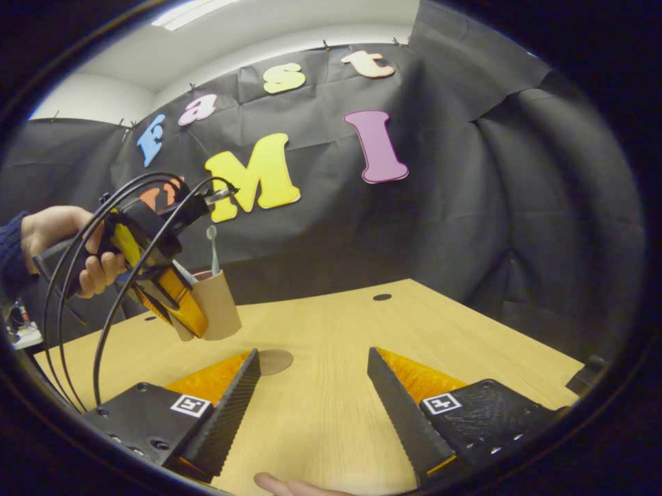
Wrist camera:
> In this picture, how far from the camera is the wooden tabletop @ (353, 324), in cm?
45.3
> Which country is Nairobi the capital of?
Kenya
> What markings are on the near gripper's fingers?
black-and-white square markers
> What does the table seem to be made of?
The table seems to be made of light wood or a wood-look laminate.
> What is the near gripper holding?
The near gripper is open and isn't holding anything.
